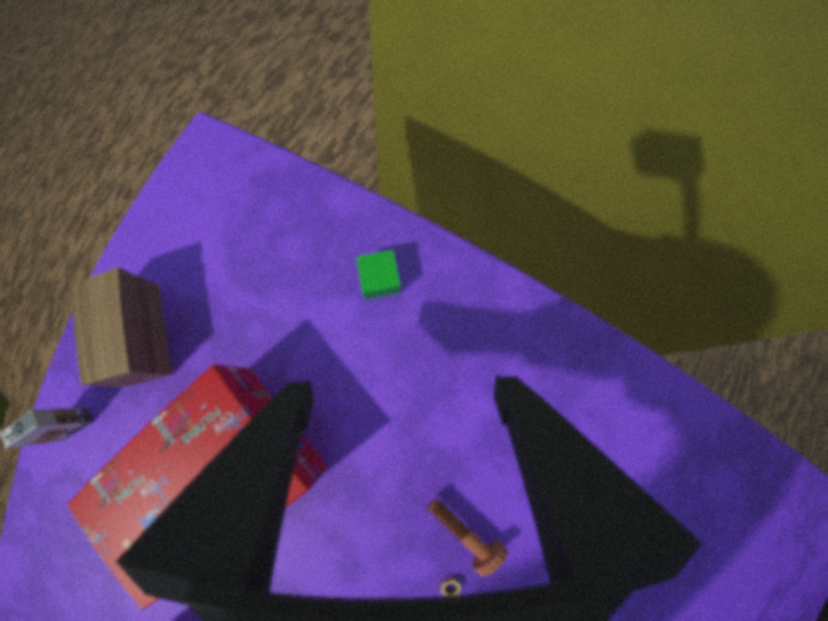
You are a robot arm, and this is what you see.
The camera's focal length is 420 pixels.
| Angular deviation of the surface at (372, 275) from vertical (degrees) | 90 |
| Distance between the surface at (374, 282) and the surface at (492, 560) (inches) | 5.7 |
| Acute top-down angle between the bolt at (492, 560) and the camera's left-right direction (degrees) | 47 |
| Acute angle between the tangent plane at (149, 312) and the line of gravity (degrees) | 0 |
